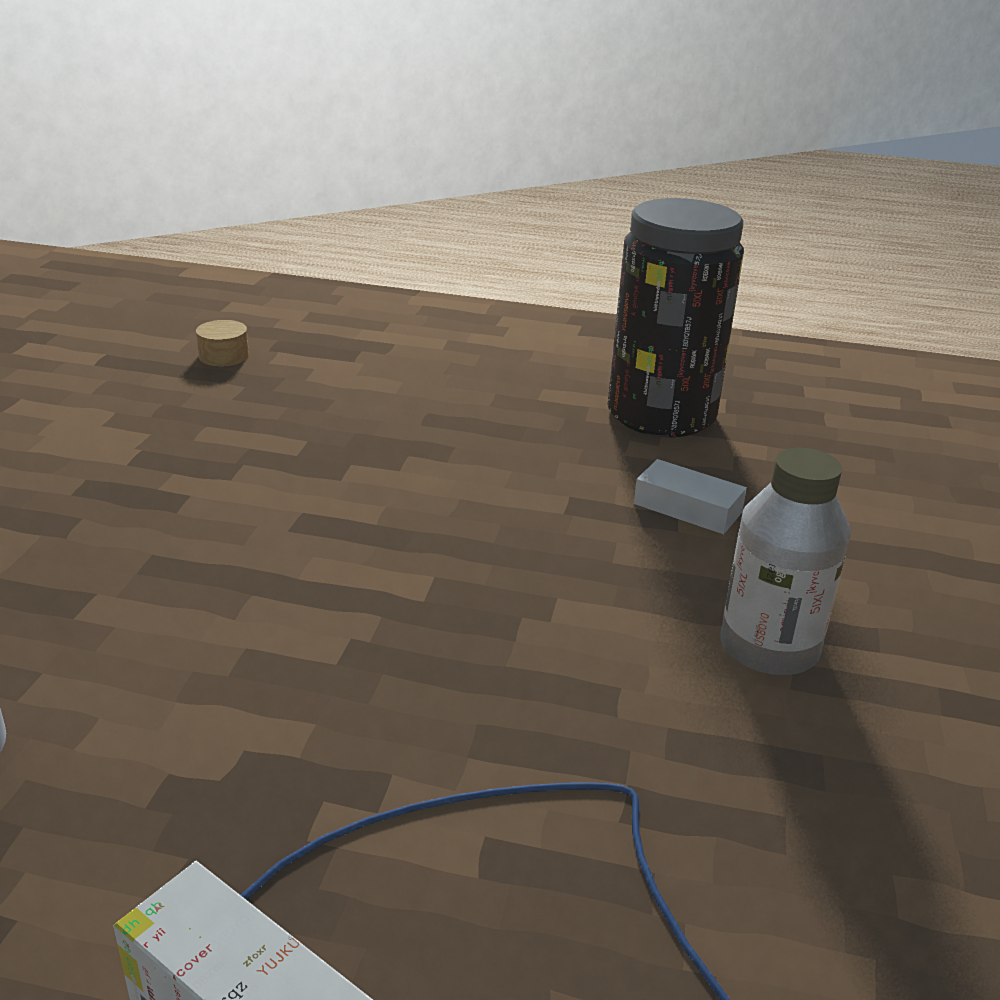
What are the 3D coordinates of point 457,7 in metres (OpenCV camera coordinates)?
(-0.139, -1.614, 3.599)

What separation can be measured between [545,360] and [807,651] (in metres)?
0.377

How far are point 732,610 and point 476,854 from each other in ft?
0.602

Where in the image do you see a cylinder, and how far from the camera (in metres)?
[222, 342], 0.804 metres

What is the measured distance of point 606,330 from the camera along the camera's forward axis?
35.45 inches

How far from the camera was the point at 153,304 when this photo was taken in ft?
2.984

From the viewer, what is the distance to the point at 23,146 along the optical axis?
3.137m

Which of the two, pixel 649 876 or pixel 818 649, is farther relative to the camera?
pixel 818 649

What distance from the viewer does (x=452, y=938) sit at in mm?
406

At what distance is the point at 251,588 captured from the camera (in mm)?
584

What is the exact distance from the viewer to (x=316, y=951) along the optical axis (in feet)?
1.311

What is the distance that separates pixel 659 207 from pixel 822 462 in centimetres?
26.7

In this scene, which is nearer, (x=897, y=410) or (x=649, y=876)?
(x=649, y=876)

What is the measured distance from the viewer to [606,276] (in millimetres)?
3301

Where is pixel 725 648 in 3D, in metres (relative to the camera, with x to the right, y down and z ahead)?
(0.114, 0.075, 0.555)

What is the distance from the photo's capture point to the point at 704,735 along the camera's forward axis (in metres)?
0.503

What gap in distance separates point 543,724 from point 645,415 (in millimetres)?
291

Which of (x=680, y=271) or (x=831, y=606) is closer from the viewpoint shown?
(x=831, y=606)
